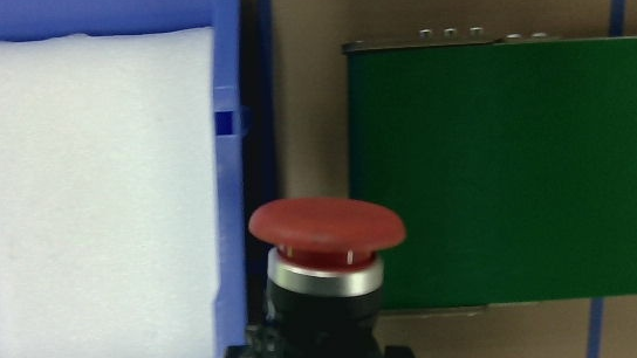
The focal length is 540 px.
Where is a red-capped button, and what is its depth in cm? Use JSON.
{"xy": [322, 233], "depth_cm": 12.4}
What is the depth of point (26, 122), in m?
0.340
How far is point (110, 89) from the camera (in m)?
0.338
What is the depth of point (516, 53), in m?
0.302
